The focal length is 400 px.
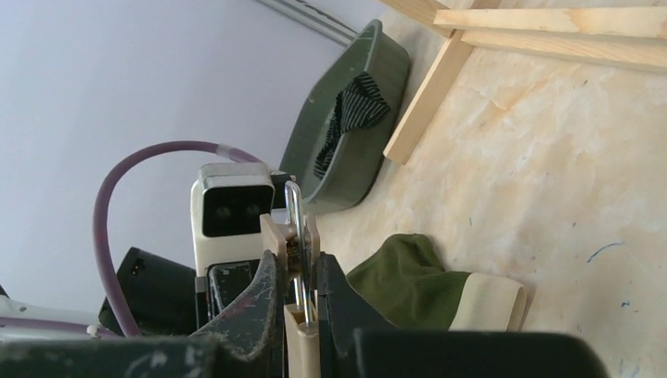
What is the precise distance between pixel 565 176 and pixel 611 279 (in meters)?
0.067

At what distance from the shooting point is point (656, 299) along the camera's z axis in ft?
0.540

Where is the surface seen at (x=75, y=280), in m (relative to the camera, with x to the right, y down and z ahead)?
(-0.526, 0.185, 0.787)

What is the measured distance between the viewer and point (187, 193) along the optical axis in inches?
32.93

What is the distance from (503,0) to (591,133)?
0.646ft

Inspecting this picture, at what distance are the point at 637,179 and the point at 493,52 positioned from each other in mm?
195

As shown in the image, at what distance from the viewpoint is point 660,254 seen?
0.170 metres

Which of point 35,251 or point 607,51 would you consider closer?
point 607,51

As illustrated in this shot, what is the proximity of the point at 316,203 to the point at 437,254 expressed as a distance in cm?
20.7

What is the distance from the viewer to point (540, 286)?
0.710ft

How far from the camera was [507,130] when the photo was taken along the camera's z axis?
29.4 cm

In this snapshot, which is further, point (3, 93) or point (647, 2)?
point (3, 93)

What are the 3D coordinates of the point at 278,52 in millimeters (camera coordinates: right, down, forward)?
(-118, -292, 868)

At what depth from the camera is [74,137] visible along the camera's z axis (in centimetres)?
77.0

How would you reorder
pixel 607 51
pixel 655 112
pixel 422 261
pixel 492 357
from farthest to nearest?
pixel 422 261 → pixel 607 51 → pixel 655 112 → pixel 492 357

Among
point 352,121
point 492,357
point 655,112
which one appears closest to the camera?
point 492,357

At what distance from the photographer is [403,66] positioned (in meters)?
0.501

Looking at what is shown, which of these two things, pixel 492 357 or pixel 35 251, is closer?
pixel 492 357

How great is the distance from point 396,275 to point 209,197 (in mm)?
168

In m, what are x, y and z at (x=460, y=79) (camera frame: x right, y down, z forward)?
(0.120, -0.103, 0.385)

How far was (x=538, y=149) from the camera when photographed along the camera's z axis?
25.9cm

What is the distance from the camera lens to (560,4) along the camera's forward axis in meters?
0.294

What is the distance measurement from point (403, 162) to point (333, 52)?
55.5cm
